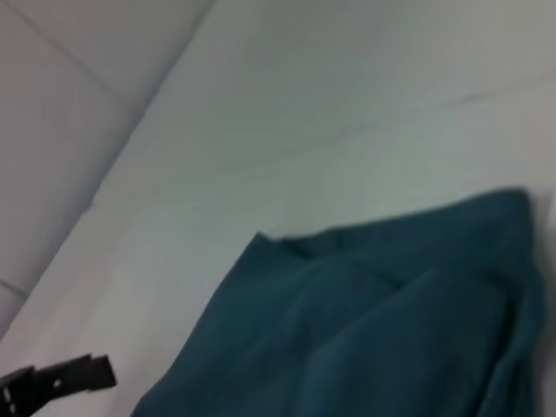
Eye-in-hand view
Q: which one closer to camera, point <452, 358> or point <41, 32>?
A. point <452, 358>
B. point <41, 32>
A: A. point <452, 358>
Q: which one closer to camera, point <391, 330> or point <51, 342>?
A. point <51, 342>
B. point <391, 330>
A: B. point <391, 330>
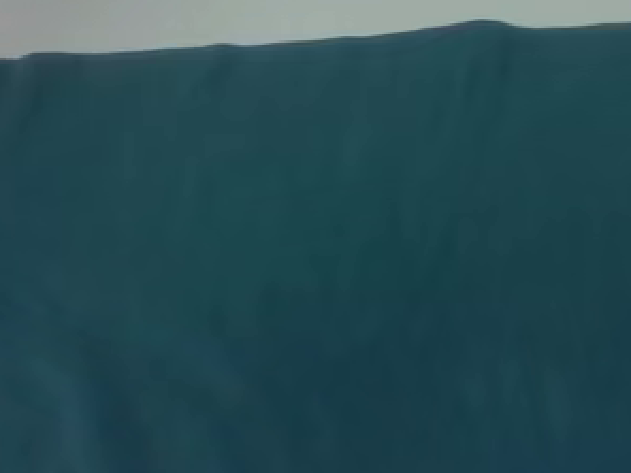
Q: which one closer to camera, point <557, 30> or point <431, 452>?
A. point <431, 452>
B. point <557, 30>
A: A. point <431, 452>
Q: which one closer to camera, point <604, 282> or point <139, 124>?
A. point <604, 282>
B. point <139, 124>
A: A. point <604, 282>
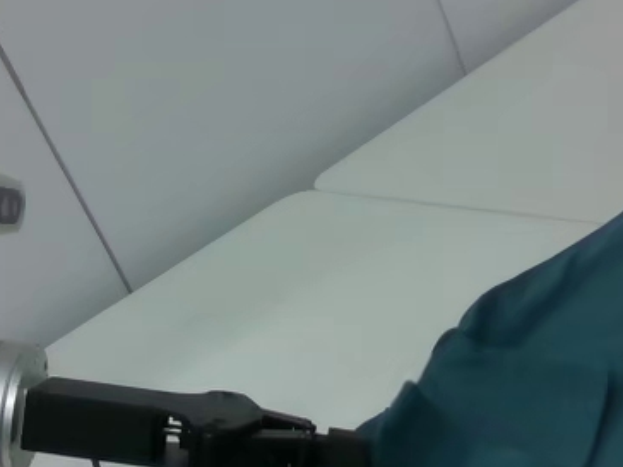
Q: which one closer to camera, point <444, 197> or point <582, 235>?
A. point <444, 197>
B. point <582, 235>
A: B. point <582, 235>
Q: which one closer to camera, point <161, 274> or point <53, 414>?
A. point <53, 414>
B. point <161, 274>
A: A. point <53, 414>
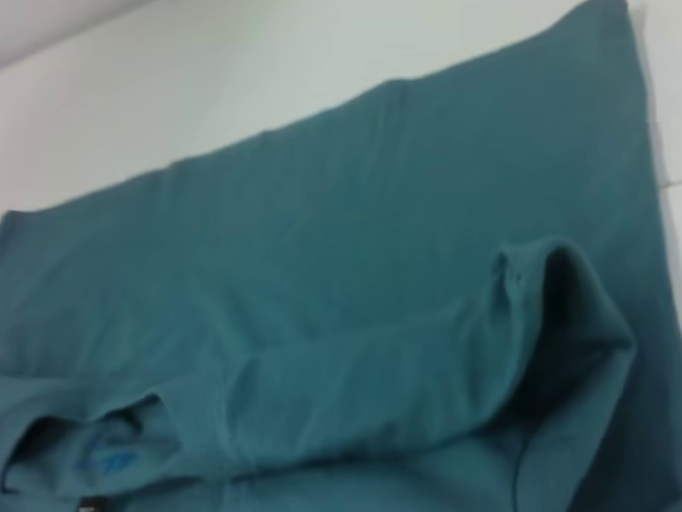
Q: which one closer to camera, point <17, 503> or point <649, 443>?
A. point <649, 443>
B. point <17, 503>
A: A. point <649, 443>
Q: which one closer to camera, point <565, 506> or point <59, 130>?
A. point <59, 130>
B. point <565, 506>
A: B. point <565, 506>
